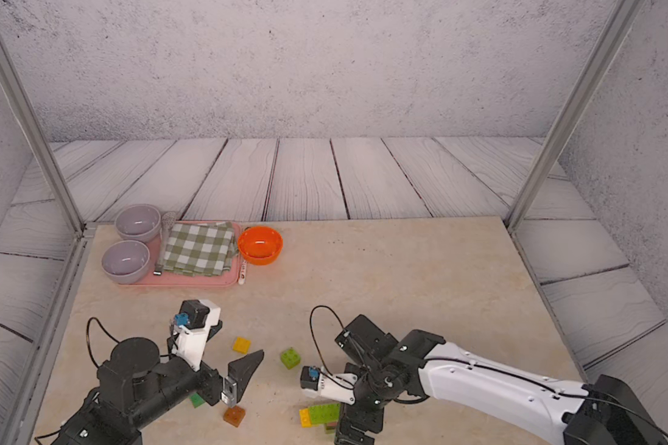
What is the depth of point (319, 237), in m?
1.215
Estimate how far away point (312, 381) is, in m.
0.751
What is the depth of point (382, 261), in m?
1.161
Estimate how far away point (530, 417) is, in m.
0.490
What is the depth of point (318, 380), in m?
0.747
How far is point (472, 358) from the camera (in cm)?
56.8
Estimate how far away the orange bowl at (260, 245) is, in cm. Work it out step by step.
Opposite edges: (237, 245), (283, 245)
Physical size ≈ 11.4 cm
Size in the image = 283 − 237 = 46 px
Focal length ≈ 460 px
Distance = focal length × physical size ÷ size in the image = 460 × 11.4 ÷ 46 = 114.0 cm
